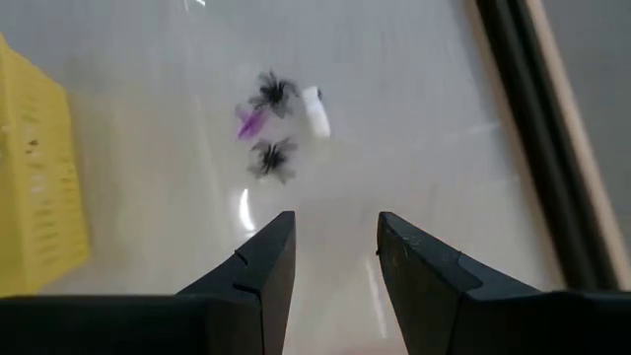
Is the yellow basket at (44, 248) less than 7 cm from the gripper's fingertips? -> No
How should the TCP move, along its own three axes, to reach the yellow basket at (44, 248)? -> 16.3 cm to the left / 4.6 cm down / 5.8 cm forward
